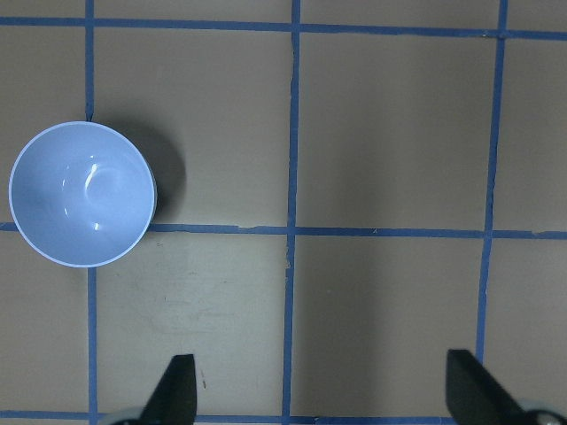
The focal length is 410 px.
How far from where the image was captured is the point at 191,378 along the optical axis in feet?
0.465

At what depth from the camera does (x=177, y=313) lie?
0.505 meters

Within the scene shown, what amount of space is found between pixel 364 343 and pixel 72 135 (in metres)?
0.413

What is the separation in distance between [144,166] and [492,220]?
408 mm

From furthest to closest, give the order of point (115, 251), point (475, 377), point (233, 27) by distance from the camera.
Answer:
point (233, 27) → point (115, 251) → point (475, 377)

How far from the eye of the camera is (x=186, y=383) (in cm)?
13.3

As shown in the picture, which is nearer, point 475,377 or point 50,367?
point 475,377

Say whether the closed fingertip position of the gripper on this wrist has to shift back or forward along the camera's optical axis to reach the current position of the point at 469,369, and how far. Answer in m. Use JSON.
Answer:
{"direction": "back", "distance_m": 0.032}

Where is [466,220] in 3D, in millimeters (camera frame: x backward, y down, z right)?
(-501, 7, 220)

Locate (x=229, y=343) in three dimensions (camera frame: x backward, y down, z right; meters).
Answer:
(-0.508, 0.161, -0.070)

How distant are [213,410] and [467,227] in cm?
38.8

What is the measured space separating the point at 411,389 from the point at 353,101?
363 millimetres

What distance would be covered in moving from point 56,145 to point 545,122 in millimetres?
564

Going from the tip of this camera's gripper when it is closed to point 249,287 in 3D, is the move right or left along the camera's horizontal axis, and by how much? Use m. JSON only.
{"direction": "left", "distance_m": 0.057}

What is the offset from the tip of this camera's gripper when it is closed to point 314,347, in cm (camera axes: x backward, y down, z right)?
(-34.9, 10.8, 2.4)

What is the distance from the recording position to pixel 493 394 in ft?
0.375

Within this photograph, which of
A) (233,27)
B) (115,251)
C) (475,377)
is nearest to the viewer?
(475,377)

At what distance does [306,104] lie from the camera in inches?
19.22

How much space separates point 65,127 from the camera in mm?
420

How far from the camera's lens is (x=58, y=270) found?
0.498m

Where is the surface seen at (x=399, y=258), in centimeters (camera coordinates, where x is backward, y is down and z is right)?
(-50.3, 5.5, 13.8)

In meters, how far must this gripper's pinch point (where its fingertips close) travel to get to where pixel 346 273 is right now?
0.349

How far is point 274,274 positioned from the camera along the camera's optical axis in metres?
0.503

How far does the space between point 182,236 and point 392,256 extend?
258mm

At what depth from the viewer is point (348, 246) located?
0.501m

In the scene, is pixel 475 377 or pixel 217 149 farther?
pixel 217 149
